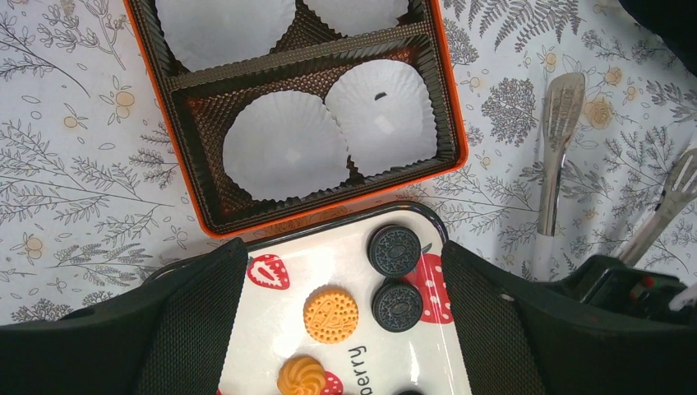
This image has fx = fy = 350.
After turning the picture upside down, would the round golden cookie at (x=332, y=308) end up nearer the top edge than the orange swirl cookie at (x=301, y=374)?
no
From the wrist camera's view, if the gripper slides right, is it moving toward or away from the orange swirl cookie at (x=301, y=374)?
away from
